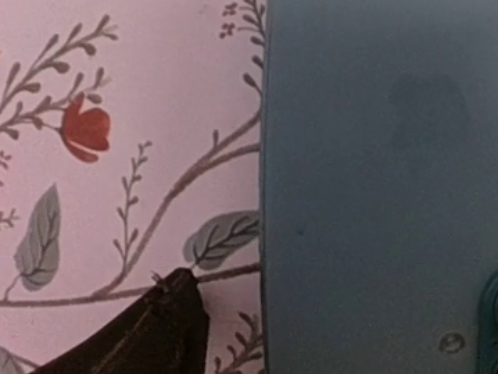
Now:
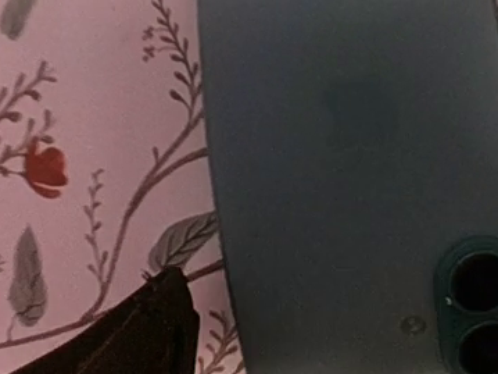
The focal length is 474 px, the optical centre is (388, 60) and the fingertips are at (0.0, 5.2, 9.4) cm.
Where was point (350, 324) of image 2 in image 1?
[389, 337]
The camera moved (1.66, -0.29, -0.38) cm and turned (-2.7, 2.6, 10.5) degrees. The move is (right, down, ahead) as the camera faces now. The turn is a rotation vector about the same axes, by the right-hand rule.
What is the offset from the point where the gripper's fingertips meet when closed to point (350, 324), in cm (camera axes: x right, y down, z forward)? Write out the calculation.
Same point in image 1: (389, 337)
Lens distortion: too large to triangulate
Estimated depth: about 10.0 cm
Right of the camera: about -0.9 cm
Down from the camera: about 6.2 cm
Offset = (right, down, depth) - fingertips = (-0.9, 6.2, 10.0) - (0.0, 5.2, 9.4) = (-0.9, 1.0, 0.6) cm
Between the fingers? maybe
